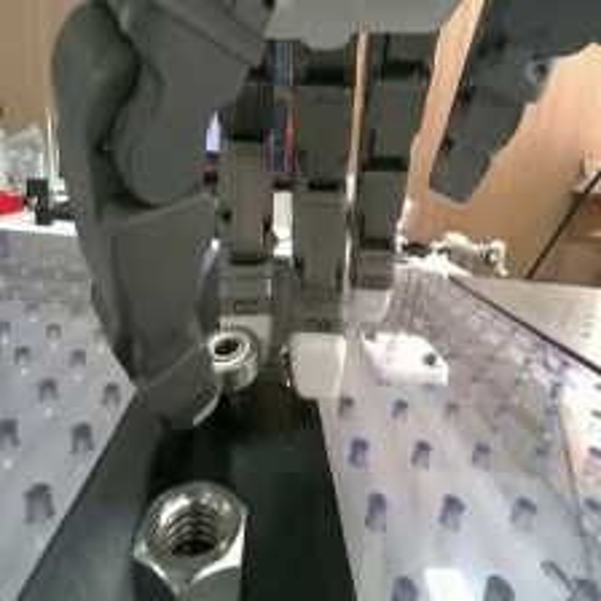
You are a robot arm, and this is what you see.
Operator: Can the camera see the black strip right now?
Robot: yes
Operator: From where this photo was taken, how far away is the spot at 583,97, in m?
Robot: 2.667 metres
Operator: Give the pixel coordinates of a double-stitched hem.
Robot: This image doesn't seem to have a double-stitched hem in it.
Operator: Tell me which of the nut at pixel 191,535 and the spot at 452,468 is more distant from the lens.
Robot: the spot at 452,468
